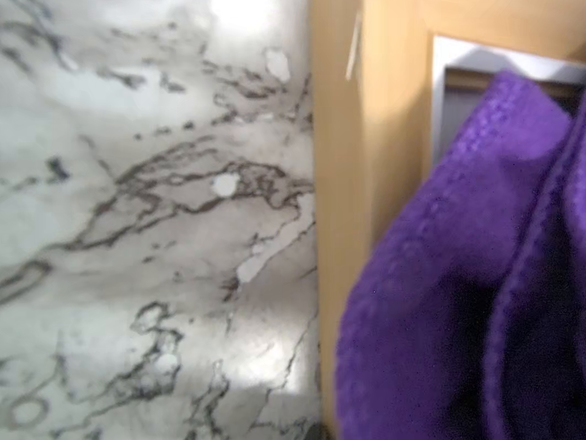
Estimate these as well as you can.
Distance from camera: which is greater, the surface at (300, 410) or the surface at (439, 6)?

The surface at (300, 410).

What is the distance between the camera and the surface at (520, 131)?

6.8cm.

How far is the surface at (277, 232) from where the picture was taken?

8.0cm.

